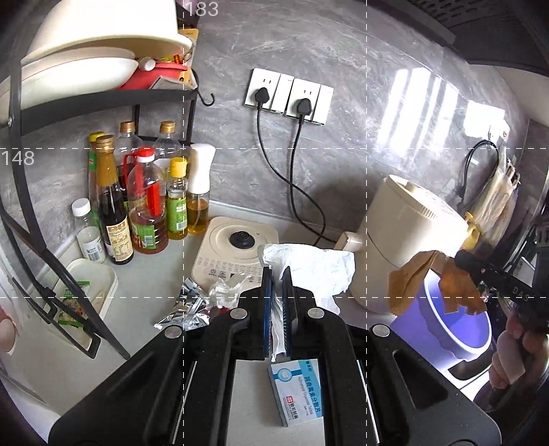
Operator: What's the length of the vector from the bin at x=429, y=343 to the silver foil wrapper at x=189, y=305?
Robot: 36.1 cm
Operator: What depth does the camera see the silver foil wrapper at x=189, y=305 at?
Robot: 28.1 cm
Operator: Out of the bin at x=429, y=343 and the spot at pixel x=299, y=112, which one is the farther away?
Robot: the spot at pixel x=299, y=112
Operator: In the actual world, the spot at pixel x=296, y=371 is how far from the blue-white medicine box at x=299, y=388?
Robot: 2.7 cm
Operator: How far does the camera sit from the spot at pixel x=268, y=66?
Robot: 35.2 cm
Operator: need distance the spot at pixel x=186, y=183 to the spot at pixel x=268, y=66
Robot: 29.8 cm
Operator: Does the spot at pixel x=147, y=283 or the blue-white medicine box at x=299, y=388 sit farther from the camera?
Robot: the spot at pixel x=147, y=283
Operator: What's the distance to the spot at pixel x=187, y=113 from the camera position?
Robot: 40.2 cm
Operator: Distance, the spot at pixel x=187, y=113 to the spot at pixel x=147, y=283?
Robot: 36.6 cm
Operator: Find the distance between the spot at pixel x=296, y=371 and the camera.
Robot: 24.4 cm
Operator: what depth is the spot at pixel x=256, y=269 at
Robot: 39.8 cm
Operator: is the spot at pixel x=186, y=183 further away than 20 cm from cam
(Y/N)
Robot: Y
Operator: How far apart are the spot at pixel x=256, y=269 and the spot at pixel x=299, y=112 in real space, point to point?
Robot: 32.3 cm
